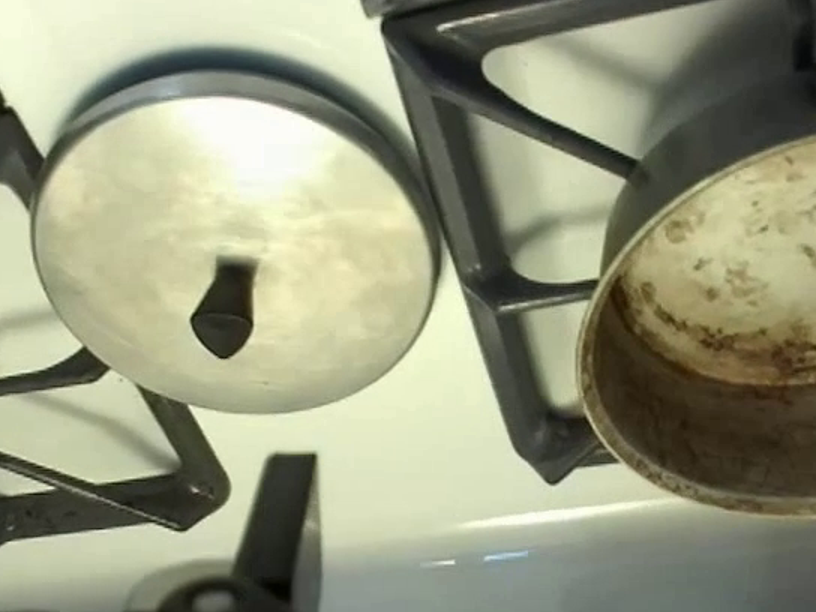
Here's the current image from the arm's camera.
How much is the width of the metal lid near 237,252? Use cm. 15.0
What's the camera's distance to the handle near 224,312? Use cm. 39.0
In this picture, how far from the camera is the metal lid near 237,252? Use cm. 41.1
